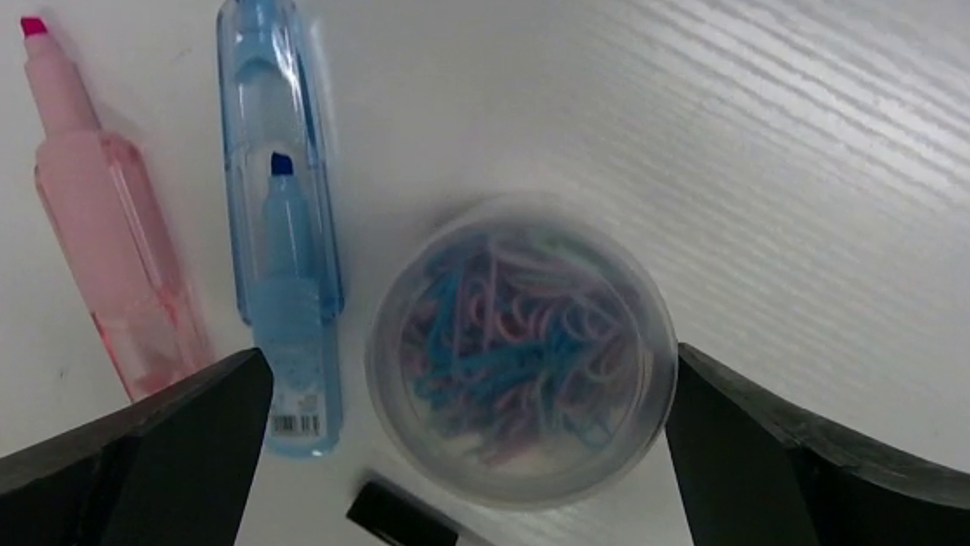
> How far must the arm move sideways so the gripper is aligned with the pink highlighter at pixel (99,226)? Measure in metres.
left 0.094 metres
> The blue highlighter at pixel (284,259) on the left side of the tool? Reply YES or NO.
YES
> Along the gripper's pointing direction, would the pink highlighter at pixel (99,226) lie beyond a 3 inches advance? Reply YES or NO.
NO
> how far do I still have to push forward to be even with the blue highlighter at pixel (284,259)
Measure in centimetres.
3.4 centimetres
